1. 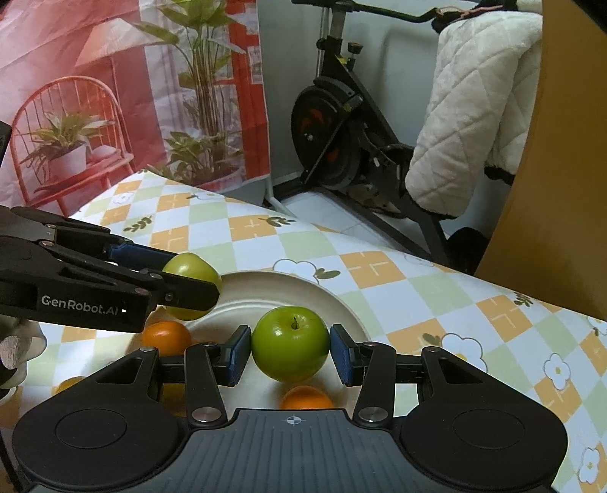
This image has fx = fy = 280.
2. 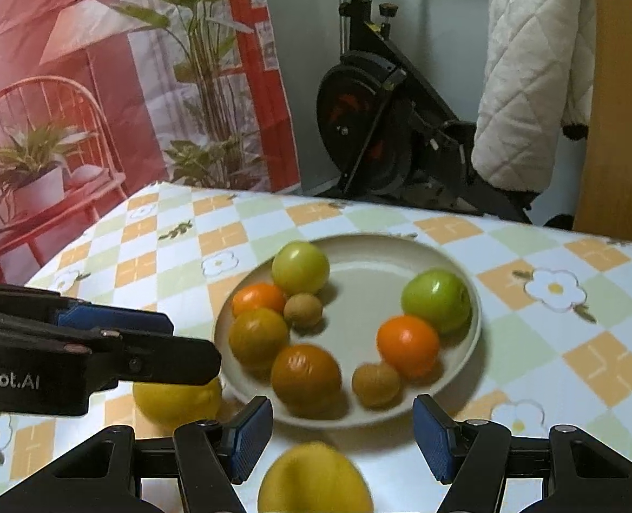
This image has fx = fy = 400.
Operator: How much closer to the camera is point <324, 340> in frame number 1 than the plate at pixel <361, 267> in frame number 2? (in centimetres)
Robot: 21.8 cm
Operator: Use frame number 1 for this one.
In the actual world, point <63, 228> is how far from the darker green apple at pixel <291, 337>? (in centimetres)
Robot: about 15.8 cm
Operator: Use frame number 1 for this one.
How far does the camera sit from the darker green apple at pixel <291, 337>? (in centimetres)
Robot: about 13.0 cm
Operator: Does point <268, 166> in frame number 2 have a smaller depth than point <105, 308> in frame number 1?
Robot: no
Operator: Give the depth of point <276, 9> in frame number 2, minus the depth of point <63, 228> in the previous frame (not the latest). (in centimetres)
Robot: 111.9 cm
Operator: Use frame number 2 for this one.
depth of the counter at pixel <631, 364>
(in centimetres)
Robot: about 21.9 cm
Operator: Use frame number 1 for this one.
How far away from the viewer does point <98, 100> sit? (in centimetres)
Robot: about 59.9 cm
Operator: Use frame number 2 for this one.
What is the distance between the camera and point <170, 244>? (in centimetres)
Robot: about 47.9 cm
